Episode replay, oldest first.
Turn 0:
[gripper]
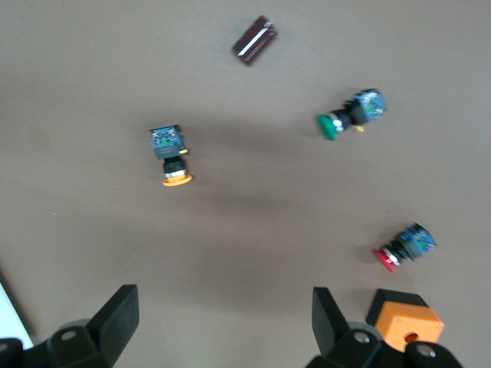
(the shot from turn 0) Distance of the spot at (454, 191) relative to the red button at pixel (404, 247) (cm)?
About 10.9 cm.
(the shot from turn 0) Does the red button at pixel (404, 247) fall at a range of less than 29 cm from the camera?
No.
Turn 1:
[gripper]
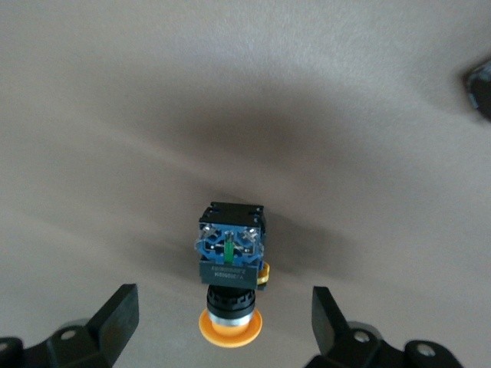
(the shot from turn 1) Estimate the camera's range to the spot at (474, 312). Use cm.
About 18.4 cm.
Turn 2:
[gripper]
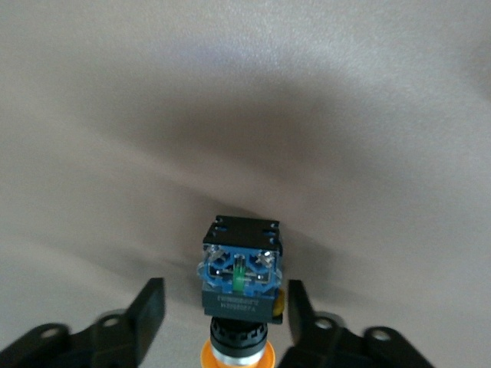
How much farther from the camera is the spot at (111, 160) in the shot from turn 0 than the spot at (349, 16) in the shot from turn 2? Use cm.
30.5 cm.
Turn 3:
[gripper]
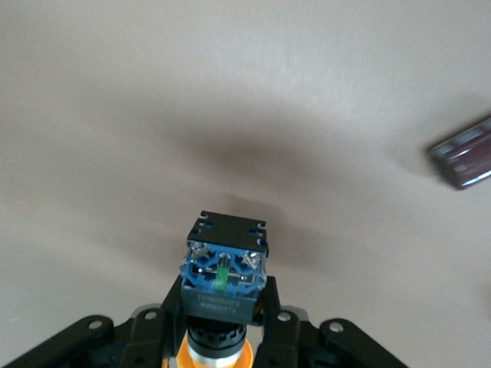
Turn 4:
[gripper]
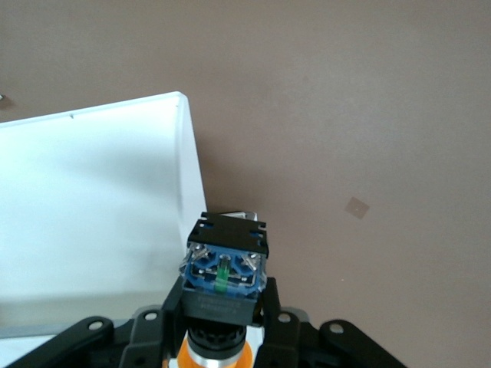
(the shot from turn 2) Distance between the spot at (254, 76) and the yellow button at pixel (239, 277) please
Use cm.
About 8.6 cm.
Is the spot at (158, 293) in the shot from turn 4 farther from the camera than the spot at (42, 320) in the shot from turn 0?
No.
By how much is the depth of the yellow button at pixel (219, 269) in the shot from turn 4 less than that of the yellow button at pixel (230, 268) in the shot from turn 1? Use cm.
3.3 cm.
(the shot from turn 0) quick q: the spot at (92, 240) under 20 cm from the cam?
No.
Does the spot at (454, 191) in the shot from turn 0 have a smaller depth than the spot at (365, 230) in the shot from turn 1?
No.
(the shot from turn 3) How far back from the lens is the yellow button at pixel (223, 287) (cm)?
About 12.6 cm.
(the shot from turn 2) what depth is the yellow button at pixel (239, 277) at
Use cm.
About 12.8 cm.
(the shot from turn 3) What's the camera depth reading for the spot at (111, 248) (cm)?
About 22.6 cm.
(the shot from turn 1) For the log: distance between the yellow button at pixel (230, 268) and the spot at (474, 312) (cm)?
About 15.7 cm.
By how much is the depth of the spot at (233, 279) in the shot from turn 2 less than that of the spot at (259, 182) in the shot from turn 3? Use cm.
7.2 cm.
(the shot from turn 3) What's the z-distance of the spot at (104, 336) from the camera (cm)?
About 10.5 cm.
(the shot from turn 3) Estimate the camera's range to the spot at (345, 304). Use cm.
About 21.9 cm.
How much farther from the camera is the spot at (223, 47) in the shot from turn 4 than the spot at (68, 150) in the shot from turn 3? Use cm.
21.1 cm.
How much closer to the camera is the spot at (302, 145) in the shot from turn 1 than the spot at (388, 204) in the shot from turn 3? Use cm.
3.4 cm.
